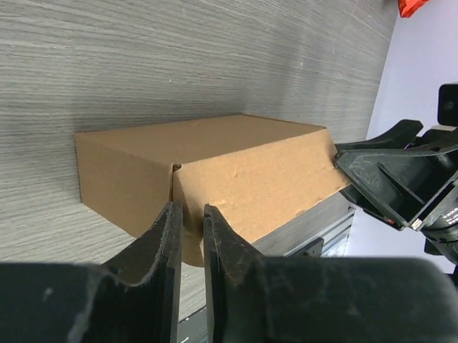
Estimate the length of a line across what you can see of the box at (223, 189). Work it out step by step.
True size ≈ 19.7 cm
Endpoints: (87, 205), (342, 176)
Size in pixels = √((342 - 87)² + (205 - 176)²) = 257 px
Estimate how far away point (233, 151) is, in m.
0.179
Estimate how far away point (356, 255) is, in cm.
79.4
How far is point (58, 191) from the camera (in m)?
0.204
